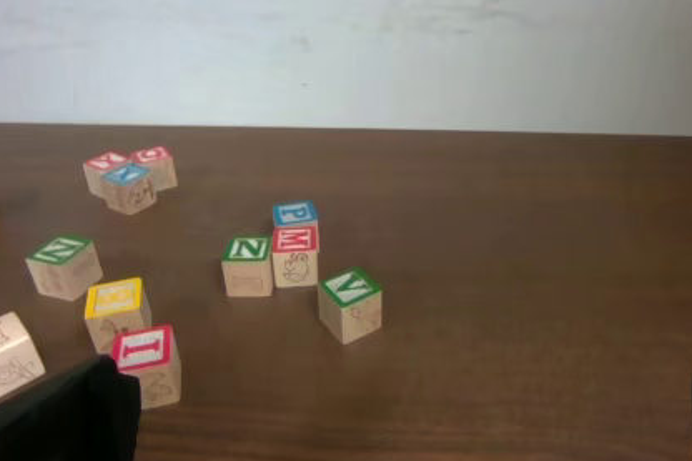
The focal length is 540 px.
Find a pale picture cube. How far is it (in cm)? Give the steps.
Location: (62, 265)
Opposite edges: (54, 238), (77, 297)
Size in pixels = √((77 − 54)² + (297 − 238)²) = 63 px
Physical size ≈ 4.4 cm
Depth = focal length × physical size / size in pixels = 540 × 4.4 / 63 = 37.7 cm
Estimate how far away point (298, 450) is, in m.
0.27
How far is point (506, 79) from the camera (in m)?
0.61
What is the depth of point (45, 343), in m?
0.33
